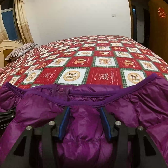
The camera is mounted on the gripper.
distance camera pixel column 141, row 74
Approx. 20.8 cm
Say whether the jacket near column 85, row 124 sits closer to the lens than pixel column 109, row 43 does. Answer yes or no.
Yes
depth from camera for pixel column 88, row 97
Approx. 13.1 cm
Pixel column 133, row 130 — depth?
Approx. 5.8 cm
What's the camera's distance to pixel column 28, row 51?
Approx. 104.8 cm
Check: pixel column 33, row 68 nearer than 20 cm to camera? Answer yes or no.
No
